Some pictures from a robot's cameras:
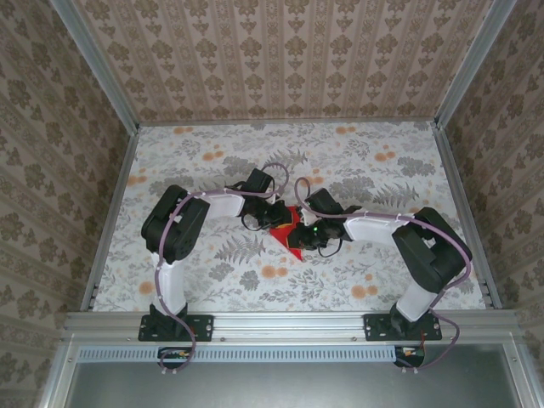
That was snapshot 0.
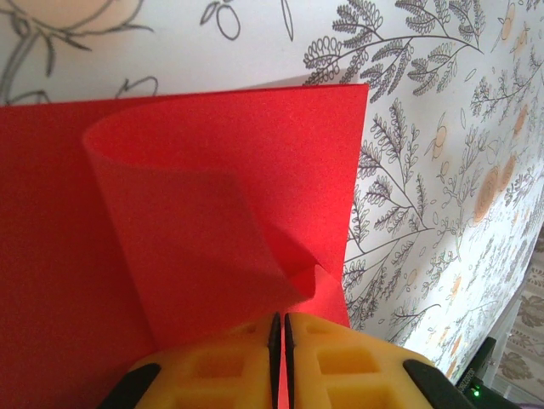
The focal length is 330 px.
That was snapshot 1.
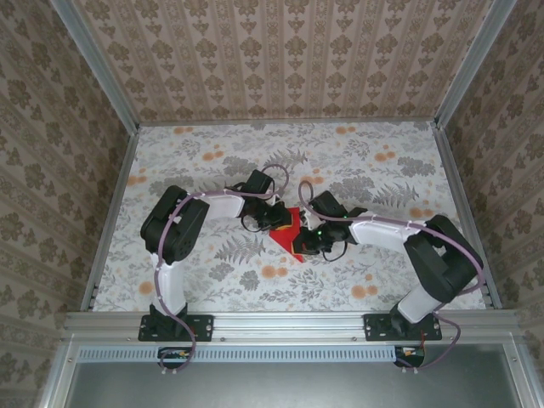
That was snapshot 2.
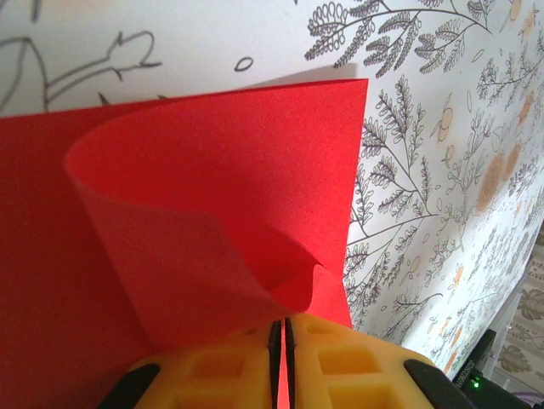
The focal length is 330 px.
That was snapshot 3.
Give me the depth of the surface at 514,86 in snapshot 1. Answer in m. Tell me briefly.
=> About 0.187 meters.
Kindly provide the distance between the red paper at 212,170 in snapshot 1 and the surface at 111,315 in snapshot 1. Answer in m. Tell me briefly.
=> About 0.032 meters.
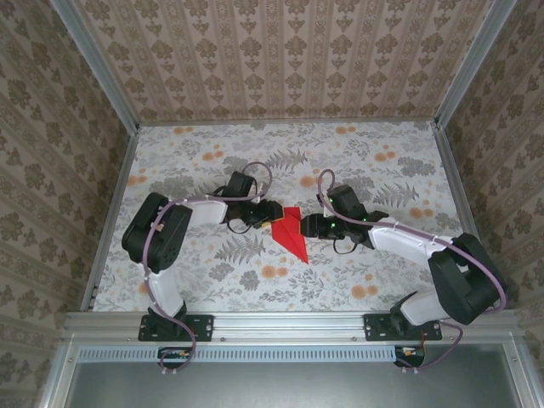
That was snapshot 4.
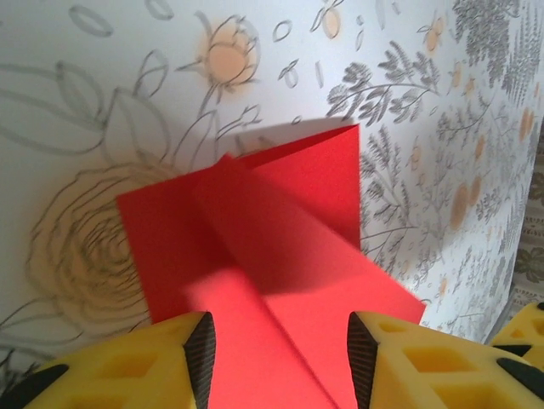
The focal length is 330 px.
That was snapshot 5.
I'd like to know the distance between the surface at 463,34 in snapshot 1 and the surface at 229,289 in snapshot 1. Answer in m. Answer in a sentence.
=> They're about 0.125 meters apart.
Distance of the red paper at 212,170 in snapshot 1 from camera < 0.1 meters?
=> yes
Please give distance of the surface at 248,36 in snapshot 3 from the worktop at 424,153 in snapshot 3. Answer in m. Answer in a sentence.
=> They're about 0.094 meters apart.
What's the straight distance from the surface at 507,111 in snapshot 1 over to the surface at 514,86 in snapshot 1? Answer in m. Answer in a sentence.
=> It's about 0.014 meters.
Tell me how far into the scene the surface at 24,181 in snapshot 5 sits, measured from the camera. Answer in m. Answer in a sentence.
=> It's 0.062 meters away.
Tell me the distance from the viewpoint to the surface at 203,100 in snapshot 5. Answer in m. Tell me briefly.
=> Close to 0.086 meters.
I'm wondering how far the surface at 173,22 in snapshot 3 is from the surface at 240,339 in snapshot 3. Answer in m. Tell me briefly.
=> Just about 0.063 meters.
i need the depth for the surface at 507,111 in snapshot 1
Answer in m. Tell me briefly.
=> Looks like 0.192 meters.
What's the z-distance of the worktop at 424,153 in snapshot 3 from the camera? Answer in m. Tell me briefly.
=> Estimated at 0.129 meters.
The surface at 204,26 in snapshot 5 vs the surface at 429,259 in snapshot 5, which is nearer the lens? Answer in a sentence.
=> Pretty sure it's the surface at 204,26 in snapshot 5.
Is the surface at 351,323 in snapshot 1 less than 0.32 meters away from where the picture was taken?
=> yes
